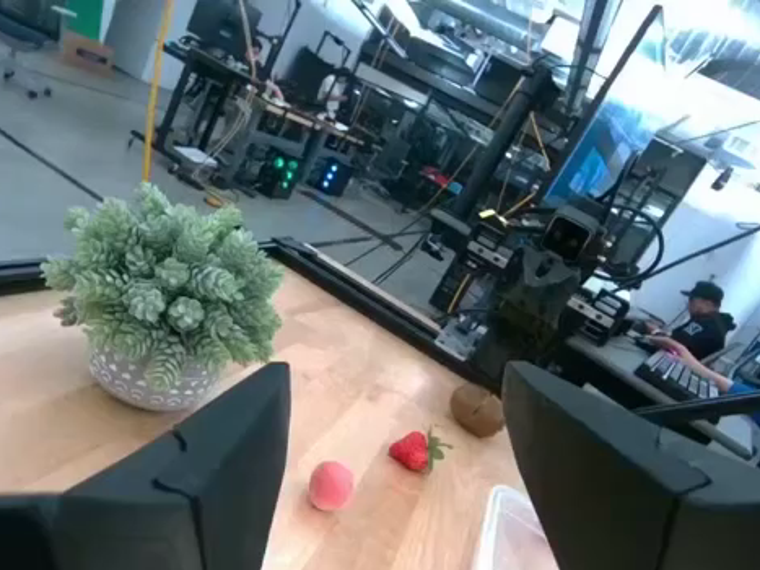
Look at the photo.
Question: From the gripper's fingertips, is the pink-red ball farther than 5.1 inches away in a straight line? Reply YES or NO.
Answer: YES

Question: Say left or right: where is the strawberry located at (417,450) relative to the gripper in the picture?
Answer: right

